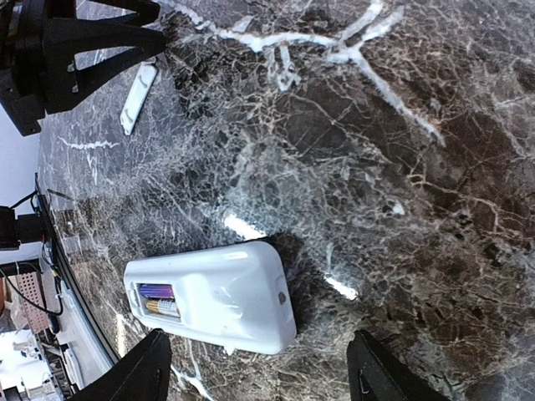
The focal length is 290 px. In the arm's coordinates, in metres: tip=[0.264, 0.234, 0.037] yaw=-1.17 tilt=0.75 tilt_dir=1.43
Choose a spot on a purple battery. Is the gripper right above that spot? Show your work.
Purple battery: pixel (162, 291)
Going straight down, the gripper lands at: (281, 332)
Error right in the image ≈ -0.077 m
Error up in the image ≈ -0.003 m
Image right, in the arm's axes = (cos(yaw), sin(yaw)) = (cos(-1.17), sin(-1.17)) = (0.390, -0.921)
Image up, in the arm's axes = (-sin(yaw), cos(yaw)) = (0.921, 0.390)
Move = error right × image right + error up × image up = -0.077 × (0.390, -0.921) + (-0.003) × (0.921, 0.390) = (-0.033, 0.070) m
New position = tip + move = (0.264, 0.234) + (-0.033, 0.070) = (0.231, 0.304) m
Distance to move = √((-0.033)² + 0.070²) = 0.077 m
Lined up (within 0.02 m)? 0.077 ≥ 0.02, so no
